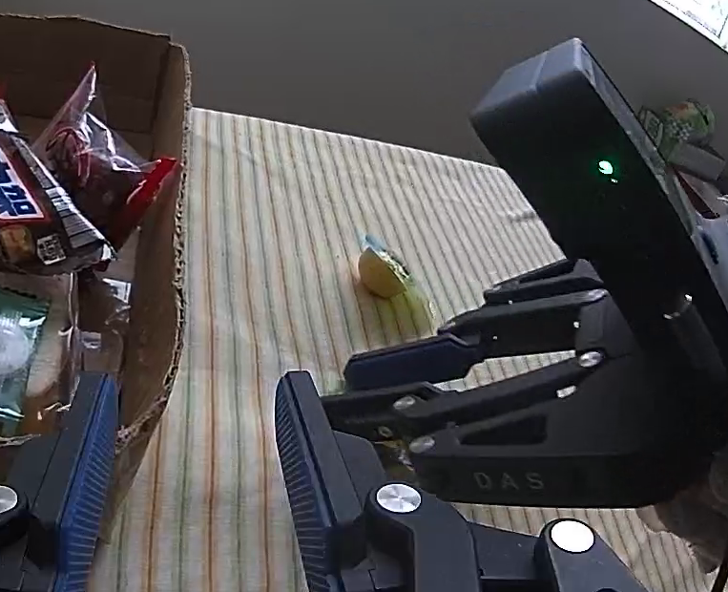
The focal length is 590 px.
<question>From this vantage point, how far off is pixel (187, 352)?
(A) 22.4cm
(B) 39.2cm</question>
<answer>(A)</answer>
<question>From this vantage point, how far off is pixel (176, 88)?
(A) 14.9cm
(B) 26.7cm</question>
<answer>(B)</answer>
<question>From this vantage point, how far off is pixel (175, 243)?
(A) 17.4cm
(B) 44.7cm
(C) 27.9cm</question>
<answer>(A)</answer>
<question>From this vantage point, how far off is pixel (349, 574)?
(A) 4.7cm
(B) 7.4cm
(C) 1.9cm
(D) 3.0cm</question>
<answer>(B)</answer>
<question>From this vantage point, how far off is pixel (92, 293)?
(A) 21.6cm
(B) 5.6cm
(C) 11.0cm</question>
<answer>(A)</answer>
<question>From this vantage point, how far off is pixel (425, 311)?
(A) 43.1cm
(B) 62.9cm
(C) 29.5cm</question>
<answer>(C)</answer>
